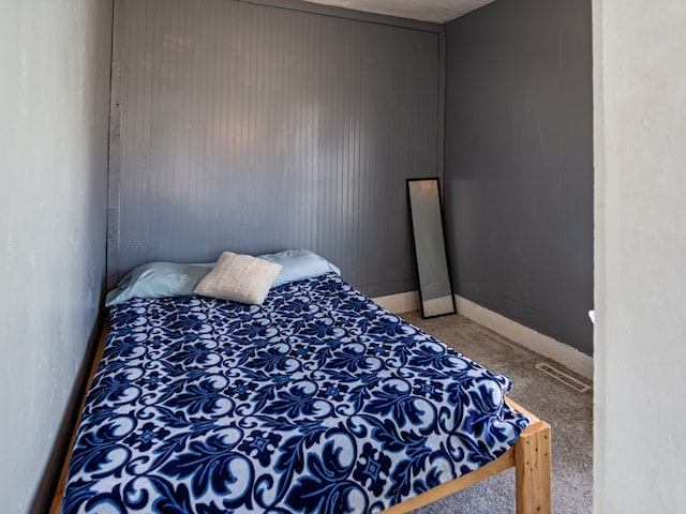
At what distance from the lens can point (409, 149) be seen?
3705 mm

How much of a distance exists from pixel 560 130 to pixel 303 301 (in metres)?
1.99

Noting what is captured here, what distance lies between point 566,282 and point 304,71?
8.04 ft

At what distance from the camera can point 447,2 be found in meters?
3.25

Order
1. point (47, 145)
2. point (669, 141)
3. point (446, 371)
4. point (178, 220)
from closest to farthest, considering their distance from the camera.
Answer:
point (669, 141) < point (47, 145) < point (446, 371) < point (178, 220)

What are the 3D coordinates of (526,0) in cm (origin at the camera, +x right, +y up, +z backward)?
(128, 178, -291)

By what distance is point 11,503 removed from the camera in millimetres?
908

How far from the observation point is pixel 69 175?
1468mm

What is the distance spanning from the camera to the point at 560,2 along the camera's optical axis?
8.73 ft

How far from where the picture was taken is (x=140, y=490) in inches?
41.6

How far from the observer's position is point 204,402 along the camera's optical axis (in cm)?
143

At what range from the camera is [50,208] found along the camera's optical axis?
1208 millimetres

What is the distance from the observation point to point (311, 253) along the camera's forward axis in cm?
316

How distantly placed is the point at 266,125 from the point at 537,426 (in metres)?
2.66

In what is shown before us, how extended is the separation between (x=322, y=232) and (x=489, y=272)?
1413mm

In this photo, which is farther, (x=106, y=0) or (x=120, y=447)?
(x=106, y=0)

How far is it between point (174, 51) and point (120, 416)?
8.17 feet

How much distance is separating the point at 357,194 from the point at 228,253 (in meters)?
1.28

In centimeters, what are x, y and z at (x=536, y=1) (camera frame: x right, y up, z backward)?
(131, 173, -283)

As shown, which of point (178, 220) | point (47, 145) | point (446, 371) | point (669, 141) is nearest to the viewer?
point (669, 141)

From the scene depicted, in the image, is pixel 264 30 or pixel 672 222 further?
pixel 264 30

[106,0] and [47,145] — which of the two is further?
[106,0]

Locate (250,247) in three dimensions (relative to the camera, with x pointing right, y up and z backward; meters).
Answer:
(-0.71, 0.07, -3.21)
